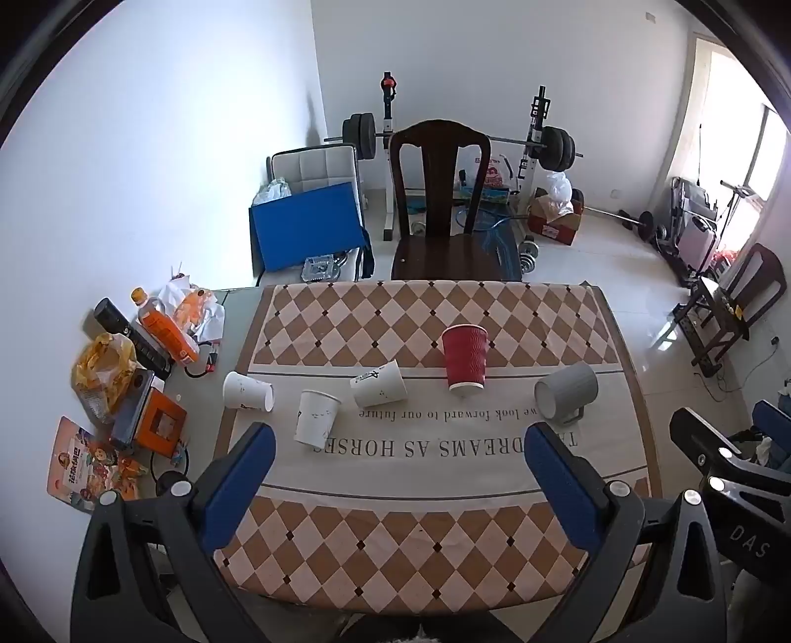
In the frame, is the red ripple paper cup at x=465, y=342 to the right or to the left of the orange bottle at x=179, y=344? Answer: right
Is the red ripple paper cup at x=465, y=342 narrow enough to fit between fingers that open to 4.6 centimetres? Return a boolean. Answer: false
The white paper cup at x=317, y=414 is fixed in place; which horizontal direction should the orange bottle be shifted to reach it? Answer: right
